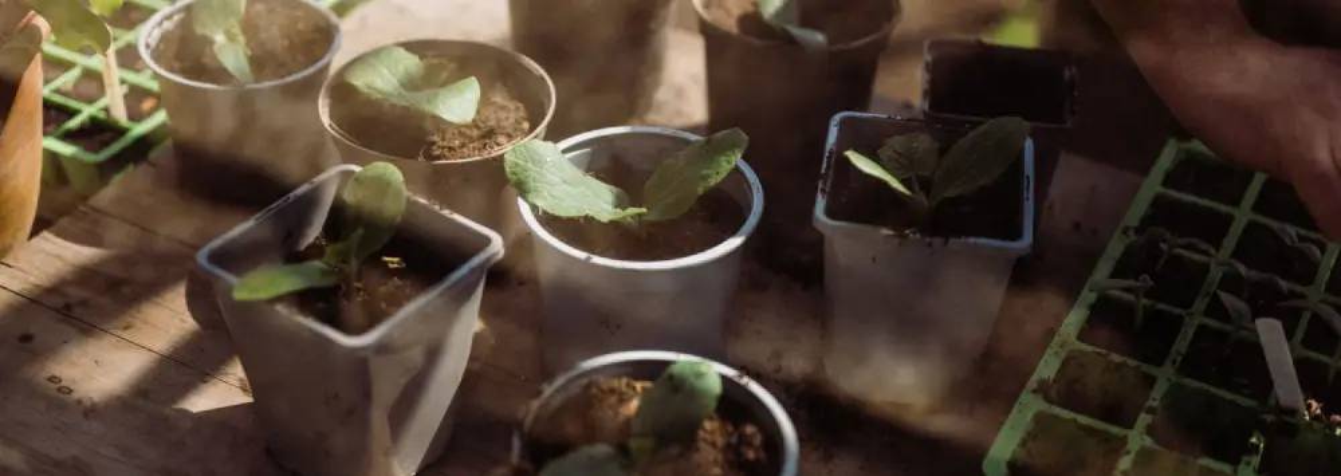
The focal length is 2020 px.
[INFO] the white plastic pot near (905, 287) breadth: 7.3 cm.
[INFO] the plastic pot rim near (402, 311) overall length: 10.8 cm.
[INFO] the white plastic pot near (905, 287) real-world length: 11.6 cm.
